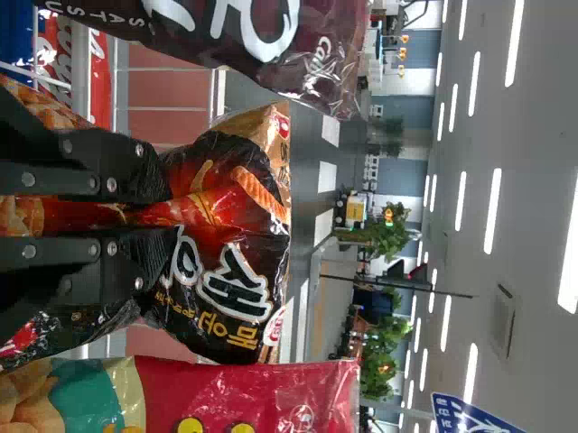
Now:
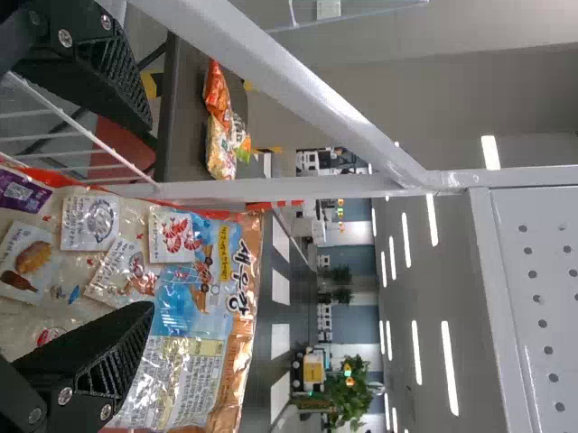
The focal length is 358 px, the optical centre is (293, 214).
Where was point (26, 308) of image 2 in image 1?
out of view
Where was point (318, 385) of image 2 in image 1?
[359, 223]
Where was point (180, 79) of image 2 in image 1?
out of view
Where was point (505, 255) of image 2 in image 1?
out of view
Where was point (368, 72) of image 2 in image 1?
out of view
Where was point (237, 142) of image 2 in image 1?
out of view
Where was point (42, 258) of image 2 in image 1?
out of view
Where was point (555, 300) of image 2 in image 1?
out of view
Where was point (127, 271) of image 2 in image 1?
out of view
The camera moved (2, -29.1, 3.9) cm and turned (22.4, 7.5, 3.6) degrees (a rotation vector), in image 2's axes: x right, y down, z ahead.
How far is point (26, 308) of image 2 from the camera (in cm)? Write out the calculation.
Same point in image 1: out of view, so can't triangulate
Estimated depth: about 19.5 cm
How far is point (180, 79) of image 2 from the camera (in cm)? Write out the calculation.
Same point in image 1: out of view, so can't triangulate
Estimated depth: about 101.4 cm
